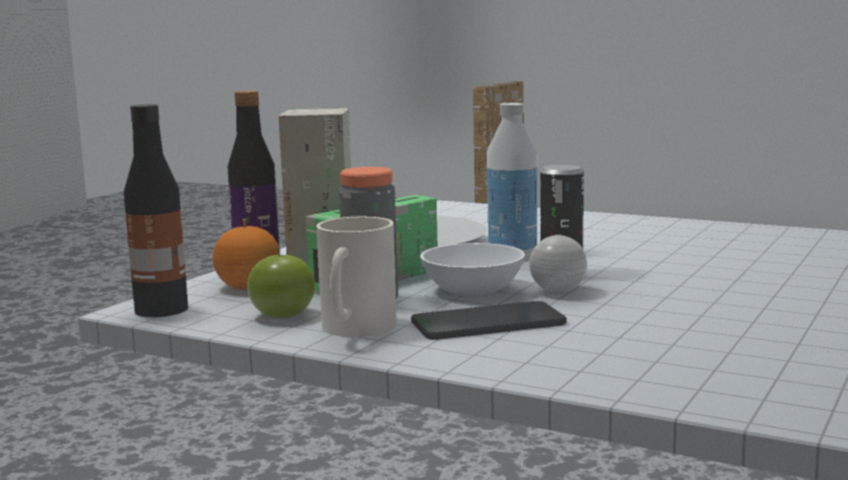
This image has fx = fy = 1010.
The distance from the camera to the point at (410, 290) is 3.9 feet.
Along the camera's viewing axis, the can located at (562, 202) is 4.0 feet out.
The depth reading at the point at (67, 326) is 12.7 feet.
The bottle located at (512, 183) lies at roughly 4.3 feet from the camera.
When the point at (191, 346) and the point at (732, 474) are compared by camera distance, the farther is the point at (732, 474).
